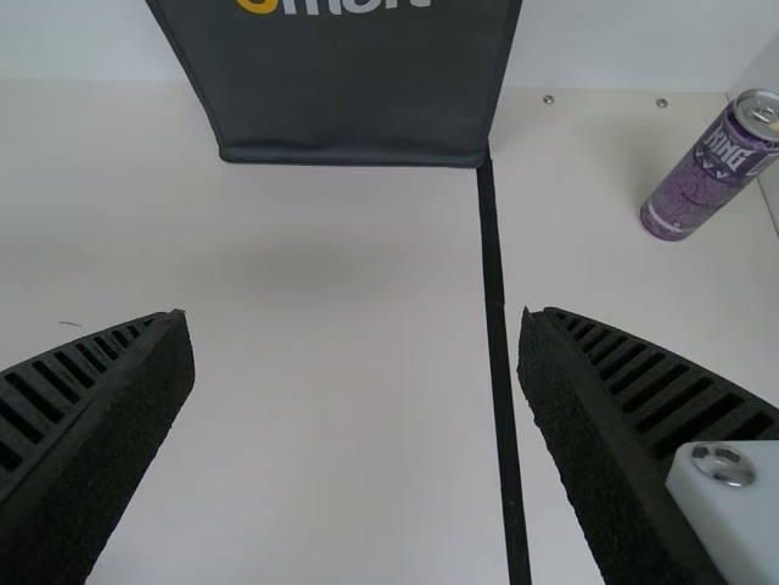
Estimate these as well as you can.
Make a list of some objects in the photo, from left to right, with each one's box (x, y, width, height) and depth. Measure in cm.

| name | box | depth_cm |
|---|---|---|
| black fabric bin | [147, 0, 374, 167] | 44.1 |
| black tape strip | [477, 151, 54, 434] | 42.2 |
| purple beverage can | [640, 89, 139, 152] | 37.7 |

